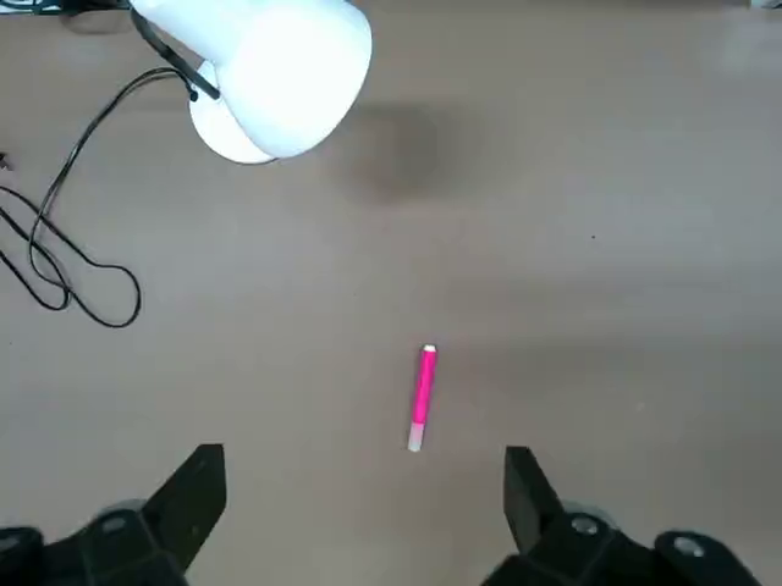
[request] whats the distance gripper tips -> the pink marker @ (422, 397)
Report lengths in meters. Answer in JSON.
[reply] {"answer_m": 0.432}
